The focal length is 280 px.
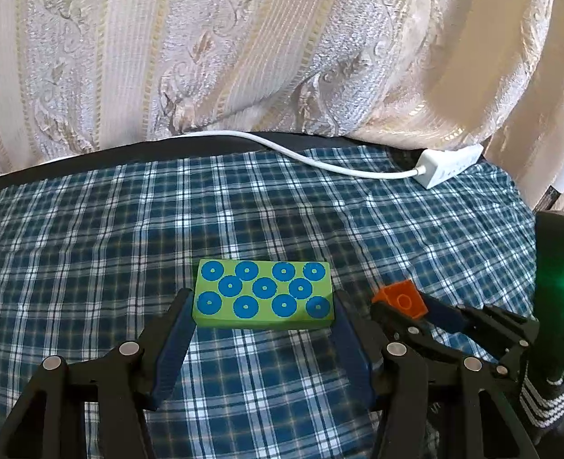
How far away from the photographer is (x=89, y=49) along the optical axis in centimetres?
19.0

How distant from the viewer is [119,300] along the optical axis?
7.04 inches

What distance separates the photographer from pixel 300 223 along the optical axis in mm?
255

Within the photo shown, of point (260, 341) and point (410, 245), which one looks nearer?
point (260, 341)

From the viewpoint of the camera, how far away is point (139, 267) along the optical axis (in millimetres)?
201

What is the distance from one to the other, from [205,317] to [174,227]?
146 millimetres

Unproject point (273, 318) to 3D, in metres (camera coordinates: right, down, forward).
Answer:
(-0.003, 0.036, 0.109)

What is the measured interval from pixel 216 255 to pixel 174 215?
6.0cm

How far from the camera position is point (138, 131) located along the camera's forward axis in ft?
0.956

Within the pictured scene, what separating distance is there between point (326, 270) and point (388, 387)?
0.064 m

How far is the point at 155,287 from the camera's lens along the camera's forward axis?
0.629ft

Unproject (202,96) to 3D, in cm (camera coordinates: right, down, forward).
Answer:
(-8.8, -14.9, 27.7)

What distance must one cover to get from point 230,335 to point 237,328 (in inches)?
2.95

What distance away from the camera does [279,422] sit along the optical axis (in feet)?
0.468

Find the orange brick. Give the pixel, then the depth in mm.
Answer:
[401, 300], 190 mm

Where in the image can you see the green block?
(263, 295)

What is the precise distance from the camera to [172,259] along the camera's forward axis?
21.1 centimetres

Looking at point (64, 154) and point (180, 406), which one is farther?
point (64, 154)

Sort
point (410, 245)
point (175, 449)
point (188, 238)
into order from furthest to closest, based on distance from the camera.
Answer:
1. point (410, 245)
2. point (188, 238)
3. point (175, 449)
